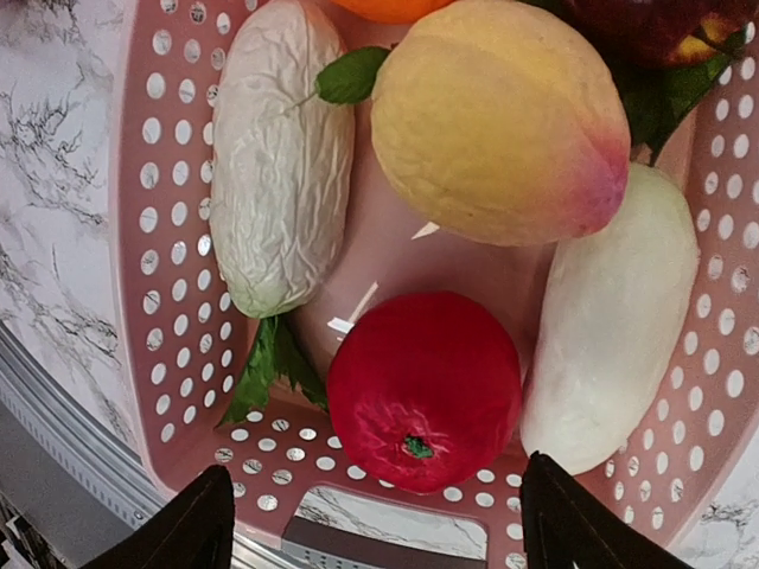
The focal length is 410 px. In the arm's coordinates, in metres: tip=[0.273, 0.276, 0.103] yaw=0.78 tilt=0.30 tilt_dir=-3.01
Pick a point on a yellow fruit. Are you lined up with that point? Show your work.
Yellow fruit: pixel (502, 130)
Where the gripper would land: (397, 422)
Offset right in the picture ≈ 0.026 m
Offset up in the picture ≈ 0.084 m
Picture right, in the arm's axes = (cos(yaw), sin(yaw)) = (cos(0.78), sin(0.78)) = (0.711, 0.703)
Picture up, in the arm's axes = (-sin(yaw), cos(yaw)) = (-0.703, 0.711)
Move = offset right * picture right + offset up * picture up = 0.026 * (0.711, 0.703) + 0.084 * (-0.703, 0.711) = (-0.041, 0.078) m
Target = tip + move = (0.273, 0.276) + (-0.041, 0.078) = (0.232, 0.354) m
Length of the move = sqrt((-0.041)^2 + 0.078^2) = 0.088 m
Lined up (within 0.02 m)? 0.088 >= 0.02, so no
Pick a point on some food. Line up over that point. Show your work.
Food: pixel (620, 283)
Where the gripper would land: (397, 422)
Offset right in the picture ≈ 0.067 m
Offset up in the picture ≈ 0.043 m
Picture right, in the arm's axes = (cos(yaw), sin(yaw)) = (cos(0.78), sin(0.78)) = (0.711, 0.703)
Picture up, in the arm's axes = (-sin(yaw), cos(yaw)) = (-0.703, 0.711)
Move = offset right * picture right + offset up * picture up = 0.067 * (0.711, 0.703) + 0.043 * (-0.703, 0.711) = (0.017, 0.078) m
Target = tip + move = (0.273, 0.276) + (0.017, 0.078) = (0.290, 0.354) m
Length of the move = sqrt(0.017^2 + 0.078^2) = 0.080 m
Lined up to begin with (within 0.02 m)? 0.080 >= 0.02, so no
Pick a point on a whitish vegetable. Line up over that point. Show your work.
Whitish vegetable: pixel (282, 142)
Where the gripper would land: (397, 422)
Offset right in the picture ≈ -0.041 m
Offset up in the picture ≈ 0.085 m
Picture right, in the arm's axes = (cos(yaw), sin(yaw)) = (cos(0.78), sin(0.78)) = (0.711, 0.703)
Picture up, in the arm's axes = (-sin(yaw), cos(yaw)) = (-0.703, 0.711)
Move = offset right * picture right + offset up * picture up = -0.041 * (0.711, 0.703) + 0.085 * (-0.703, 0.711) = (-0.089, 0.032) m
Target = tip + move = (0.273, 0.276) + (-0.089, 0.032) = (0.184, 0.308) m
Length of the move = sqrt((-0.089)^2 + 0.032^2) = 0.095 m
Lined up to begin with (within 0.02 m)? 0.095 >= 0.02, so no
